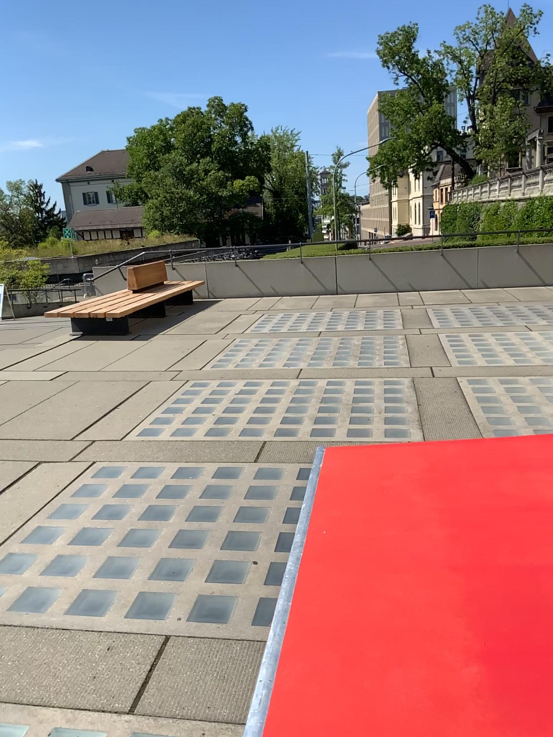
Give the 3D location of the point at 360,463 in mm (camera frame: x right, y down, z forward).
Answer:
(524, 638, 3787)

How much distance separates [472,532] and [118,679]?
161cm

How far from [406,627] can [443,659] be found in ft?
0.64

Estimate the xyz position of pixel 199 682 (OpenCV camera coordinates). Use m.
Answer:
(-0.27, 1.12, 2.13)

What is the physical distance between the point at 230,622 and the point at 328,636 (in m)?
0.43

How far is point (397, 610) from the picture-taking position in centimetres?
232

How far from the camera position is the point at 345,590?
97.8 inches

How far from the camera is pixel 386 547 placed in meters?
2.76

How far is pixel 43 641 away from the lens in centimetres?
235

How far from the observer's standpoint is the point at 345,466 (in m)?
3.77

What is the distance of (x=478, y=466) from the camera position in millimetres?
3457

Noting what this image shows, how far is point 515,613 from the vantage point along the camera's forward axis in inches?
87.6

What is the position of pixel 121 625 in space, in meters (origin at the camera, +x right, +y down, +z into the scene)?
(-0.60, 1.03, 2.39)

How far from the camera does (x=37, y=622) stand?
242 cm

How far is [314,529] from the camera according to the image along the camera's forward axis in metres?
3.03
